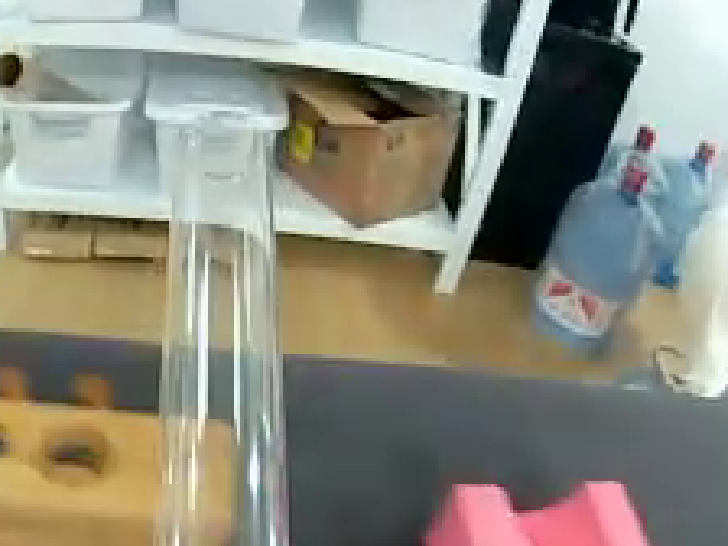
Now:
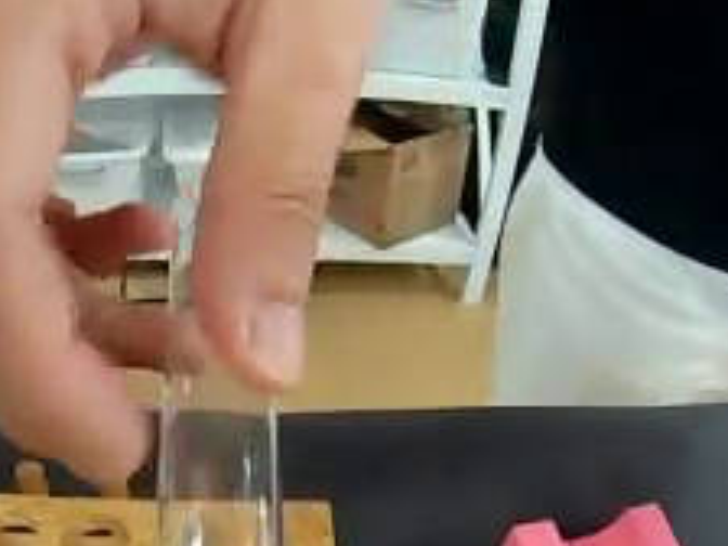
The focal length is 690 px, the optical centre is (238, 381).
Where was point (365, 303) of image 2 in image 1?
[336, 281]
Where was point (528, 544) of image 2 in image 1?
[471, 511]
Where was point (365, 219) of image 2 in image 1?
[344, 195]
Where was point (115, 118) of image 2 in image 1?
[101, 72]
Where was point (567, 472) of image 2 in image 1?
[516, 443]
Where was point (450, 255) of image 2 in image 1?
[427, 240]
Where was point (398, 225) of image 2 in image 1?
[377, 205]
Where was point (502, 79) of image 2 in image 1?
[496, 69]
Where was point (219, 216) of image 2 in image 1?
moved
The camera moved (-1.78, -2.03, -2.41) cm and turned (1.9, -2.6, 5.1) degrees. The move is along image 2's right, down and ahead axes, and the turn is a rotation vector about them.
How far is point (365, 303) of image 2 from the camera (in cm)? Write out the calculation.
Match in image 1: (336, 281)
Lens distortion: small
Without the rotation = (336, 281) rotated by (-1.9, 2.6, -5.1) degrees = (359, 294)
Parallax in y = 294 - 303 = -9 px, too small to triangulate
Depth ≈ 167.8 cm
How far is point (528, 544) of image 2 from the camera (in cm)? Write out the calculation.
Match in image 1: (471, 511)
Lens distortion: too large to triangulate
Depth ≈ 26.2 cm
